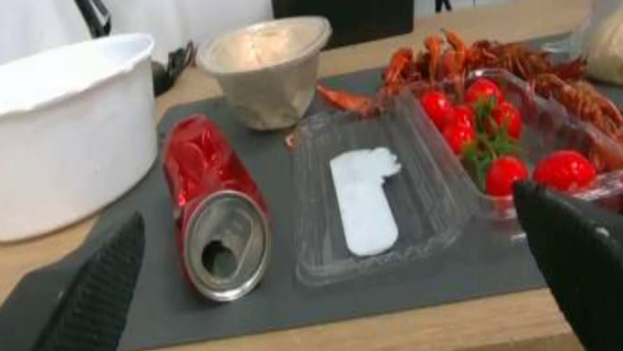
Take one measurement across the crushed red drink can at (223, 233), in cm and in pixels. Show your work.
True size ≈ 12.9 cm
Edge pixels: (200, 115), (236, 299)
Size in pixels = √((236 − 200)² + (299 − 115)²) = 187 px
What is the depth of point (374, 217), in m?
0.311
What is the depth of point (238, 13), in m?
0.787
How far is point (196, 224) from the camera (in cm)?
26.4
